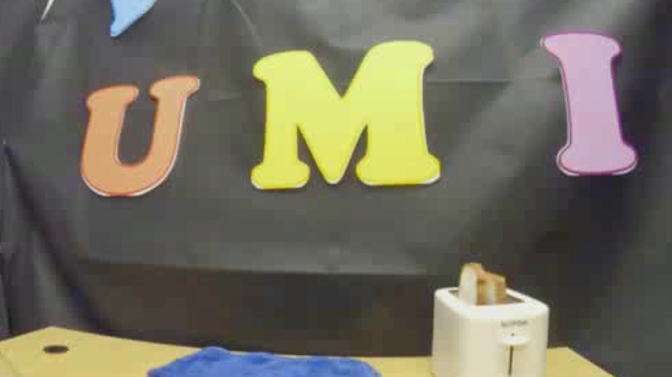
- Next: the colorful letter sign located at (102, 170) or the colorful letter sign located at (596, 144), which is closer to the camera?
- The colorful letter sign located at (596, 144).
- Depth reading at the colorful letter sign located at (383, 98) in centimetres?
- About 76.1 cm.
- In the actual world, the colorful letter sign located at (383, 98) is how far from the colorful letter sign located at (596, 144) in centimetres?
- About 39.3 cm.
